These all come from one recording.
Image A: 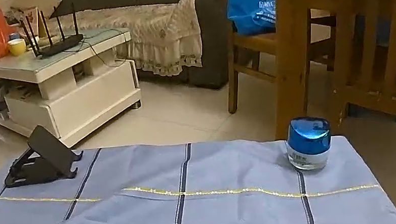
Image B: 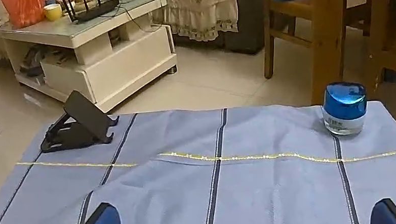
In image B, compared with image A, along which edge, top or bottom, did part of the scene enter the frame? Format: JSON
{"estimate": "bottom"}
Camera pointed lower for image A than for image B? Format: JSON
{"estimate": "no"}
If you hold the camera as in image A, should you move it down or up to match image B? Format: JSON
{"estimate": "down"}
